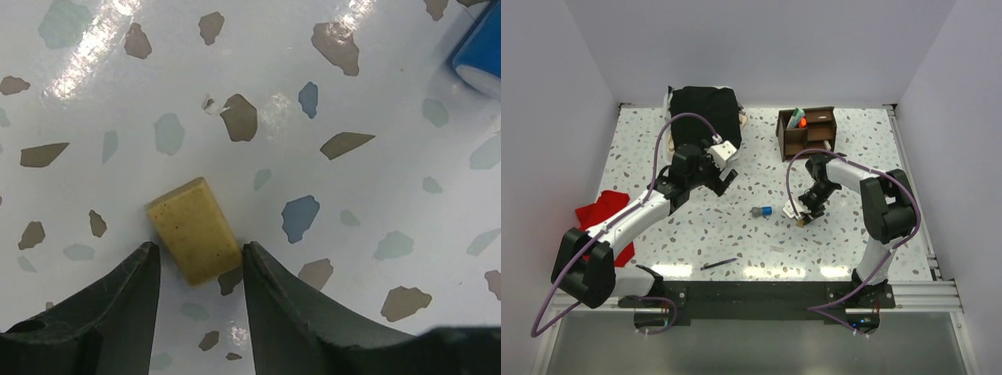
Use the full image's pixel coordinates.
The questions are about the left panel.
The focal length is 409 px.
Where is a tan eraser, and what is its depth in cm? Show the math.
Location: (192, 229)
Opposite edges: (173, 190), (218, 277)
Size in the image = sqrt((218 - 173)**2 + (277 - 190)**2) = 98 px
Physical size ~ 3.4 cm
Distance = focal length * physical size / size in the image = 409 * 3.4 / 98 = 14.2 cm
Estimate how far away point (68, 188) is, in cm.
14.6
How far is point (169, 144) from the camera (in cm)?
14.2
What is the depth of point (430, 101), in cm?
13.8
